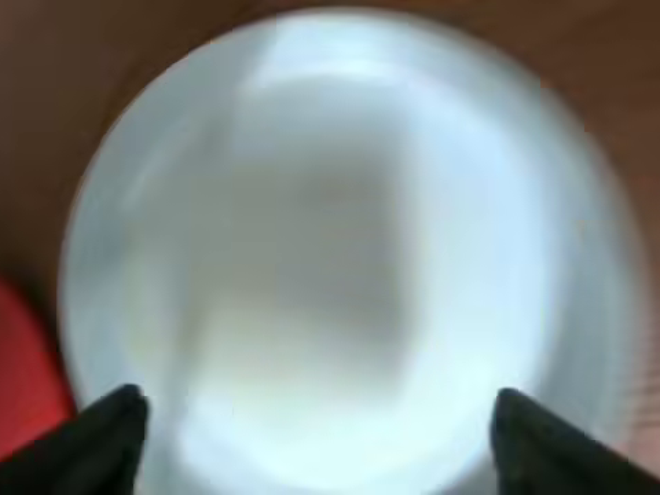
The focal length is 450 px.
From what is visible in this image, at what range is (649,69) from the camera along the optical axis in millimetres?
142

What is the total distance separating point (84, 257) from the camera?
176 millimetres

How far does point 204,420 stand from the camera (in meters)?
0.18

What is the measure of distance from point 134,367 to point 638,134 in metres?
0.20

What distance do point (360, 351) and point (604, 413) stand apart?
0.260ft

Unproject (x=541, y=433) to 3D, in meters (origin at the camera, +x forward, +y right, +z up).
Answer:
(0.075, 0.035, -0.031)

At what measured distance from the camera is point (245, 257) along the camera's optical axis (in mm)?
177

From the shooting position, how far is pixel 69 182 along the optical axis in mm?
213

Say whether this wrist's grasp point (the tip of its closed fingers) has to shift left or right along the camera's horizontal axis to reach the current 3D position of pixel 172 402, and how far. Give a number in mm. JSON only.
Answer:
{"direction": "left", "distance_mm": 63}

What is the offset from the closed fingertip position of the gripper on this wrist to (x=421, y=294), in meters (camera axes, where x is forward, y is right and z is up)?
(0.063, 0.035, 0.018)

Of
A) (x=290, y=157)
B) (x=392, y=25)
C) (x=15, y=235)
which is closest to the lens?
(x=392, y=25)

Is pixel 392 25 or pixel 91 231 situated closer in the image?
pixel 392 25

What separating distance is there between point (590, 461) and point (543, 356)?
85 mm

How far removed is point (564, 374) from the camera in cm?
14.0

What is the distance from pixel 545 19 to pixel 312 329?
0.14 meters

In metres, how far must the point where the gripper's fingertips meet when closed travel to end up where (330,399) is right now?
0.08

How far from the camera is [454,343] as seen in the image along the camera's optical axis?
0.15 metres

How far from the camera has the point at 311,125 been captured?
0.16 m

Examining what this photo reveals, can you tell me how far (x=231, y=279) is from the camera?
0.18m

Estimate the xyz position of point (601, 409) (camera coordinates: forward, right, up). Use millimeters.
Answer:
(140, 84, -50)

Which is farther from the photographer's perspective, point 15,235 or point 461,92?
point 15,235

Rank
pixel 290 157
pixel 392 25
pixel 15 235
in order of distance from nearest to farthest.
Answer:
pixel 392 25 → pixel 290 157 → pixel 15 235

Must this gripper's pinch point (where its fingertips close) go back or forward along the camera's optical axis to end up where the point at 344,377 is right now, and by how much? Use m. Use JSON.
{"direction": "forward", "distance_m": 0.073}

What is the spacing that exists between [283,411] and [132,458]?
9.4 centimetres

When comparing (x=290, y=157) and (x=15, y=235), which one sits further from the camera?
(x=15, y=235)

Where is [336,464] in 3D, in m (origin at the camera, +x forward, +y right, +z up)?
(0.170, 0.002, -0.083)

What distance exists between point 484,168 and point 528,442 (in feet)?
0.29
